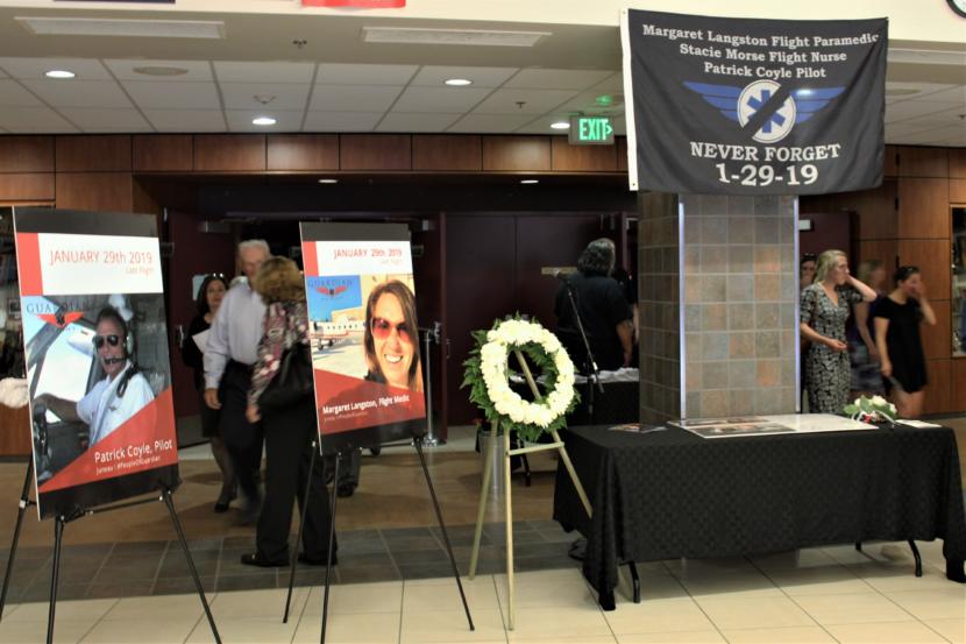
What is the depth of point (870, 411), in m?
5.141
